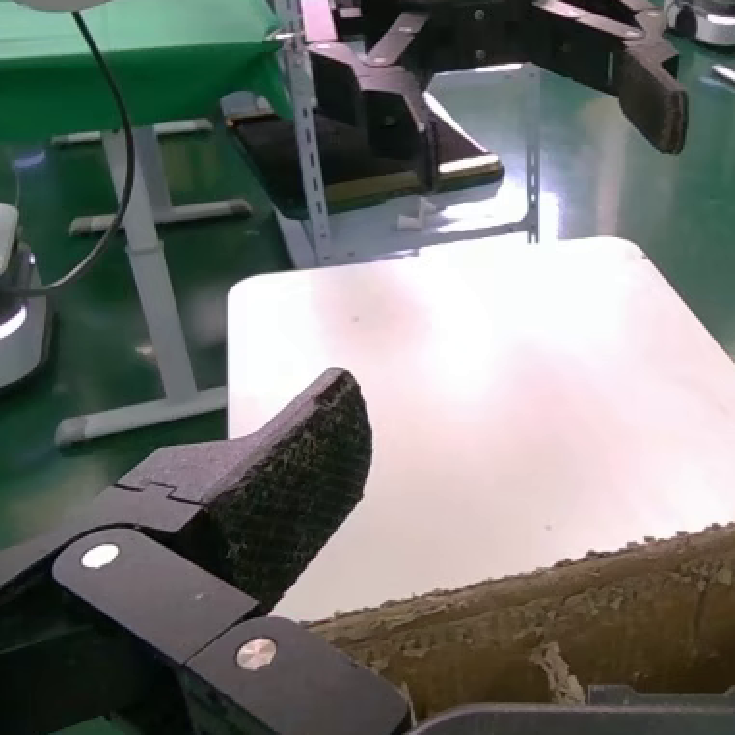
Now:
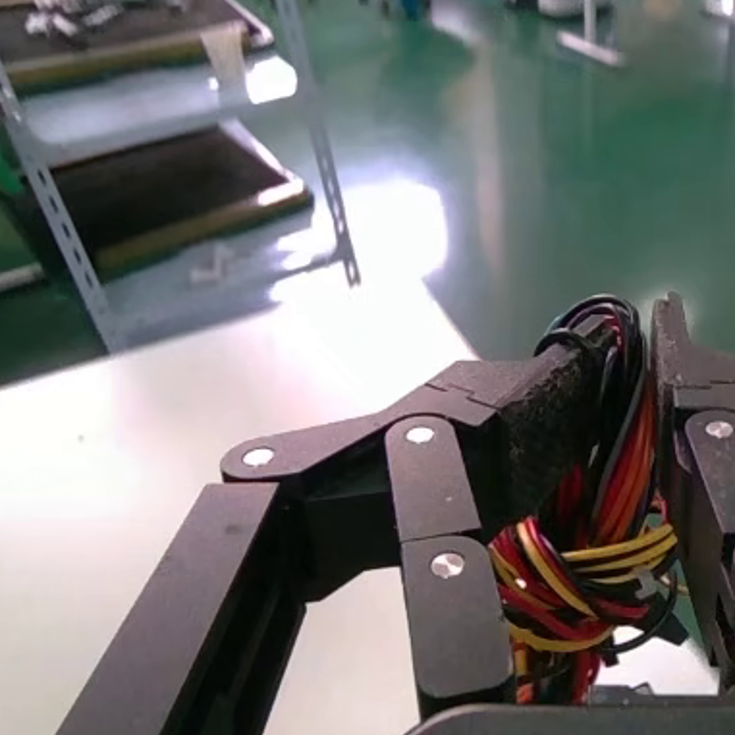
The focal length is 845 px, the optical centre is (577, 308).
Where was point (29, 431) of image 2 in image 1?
[312, 308]
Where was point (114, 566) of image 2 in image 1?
[396, 418]
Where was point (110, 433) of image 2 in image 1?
[380, 320]
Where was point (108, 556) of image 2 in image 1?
[391, 410]
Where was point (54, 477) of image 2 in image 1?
[338, 345]
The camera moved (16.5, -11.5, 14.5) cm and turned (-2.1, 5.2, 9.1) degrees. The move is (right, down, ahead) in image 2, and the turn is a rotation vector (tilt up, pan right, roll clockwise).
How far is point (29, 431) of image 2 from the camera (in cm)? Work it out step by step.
In image 1: (312, 308)
Lens distortion: small
Without the rotation = (312, 308) rotated by (2.1, -5.2, -9.1) degrees = (226, 326)
Shift in x = 226 − 29 = 197 px
Pixels from centre = 226 − 577 = -351 px
Depth = (focal length × move right − pixels from centre × move ahead) / shift = (845 × 16.5 − (-351) × 14.5) / 197 = (13942.5 − (-5089.5)) / 197 = 19032 / 197 = 96.6 cm
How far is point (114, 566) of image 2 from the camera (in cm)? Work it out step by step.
In image 1: (396, 418)
Lens distortion: small
Without the rotation = (396, 418) rotated by (2.1, -5.2, -9.1) degrees = (333, 423)
Shift in x = 333 − 114 = 219 px
Pixels from centre = 333 − 577 = -244 px
Depth = (focal length × move right − pixels from centre × move ahead) / shift = (845 × 16.5 − (-244) × 14.5) / 219 = (13942.5 − (-3538)) / 219 = 17480.5 / 219 = 79.8 cm
